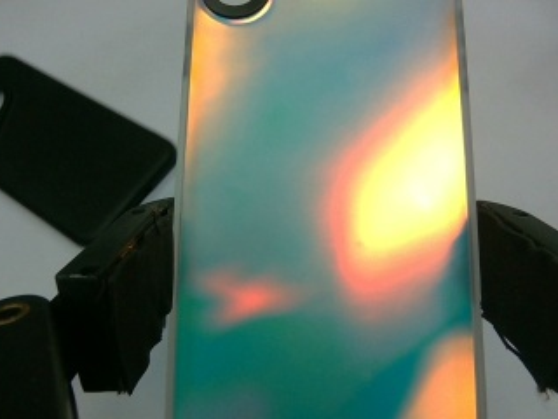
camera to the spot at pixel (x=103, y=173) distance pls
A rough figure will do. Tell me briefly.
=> The spot at pixel (x=103, y=173) is at a depth of 22 centimetres.
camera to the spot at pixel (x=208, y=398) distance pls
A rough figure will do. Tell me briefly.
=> The spot at pixel (x=208, y=398) is at a depth of 8 centimetres.
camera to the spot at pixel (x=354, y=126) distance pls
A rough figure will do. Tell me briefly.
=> The spot at pixel (x=354, y=126) is at a depth of 8 centimetres.
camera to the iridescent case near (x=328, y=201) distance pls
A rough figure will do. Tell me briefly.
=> The iridescent case near (x=328, y=201) is at a depth of 8 centimetres.
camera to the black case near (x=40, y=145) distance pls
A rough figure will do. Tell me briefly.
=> The black case near (x=40, y=145) is at a depth of 23 centimetres.
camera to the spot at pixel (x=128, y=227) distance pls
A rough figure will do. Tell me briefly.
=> The spot at pixel (x=128, y=227) is at a depth of 8 centimetres.
